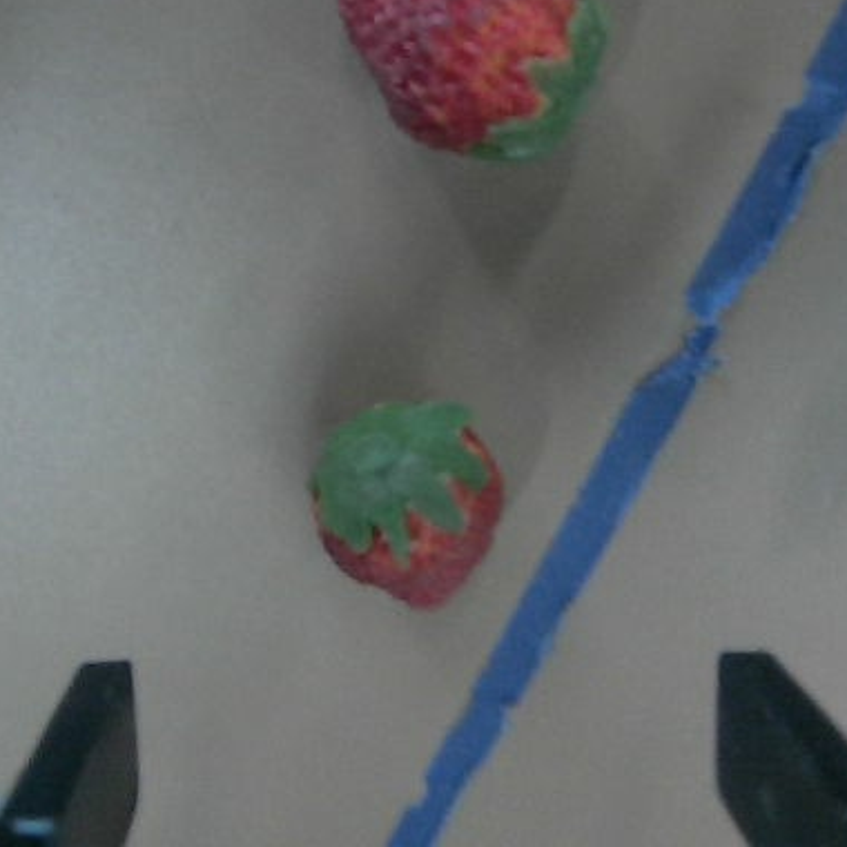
Operator: what is distance of the strawberry located at [406, 480] to the camera
[centimeters] Roughly is fine. Digits only.
Robot: 16
Operator: Self-check: in my camera frame, up or down to aim at the strawberry located at [406, 480]?
Robot: up
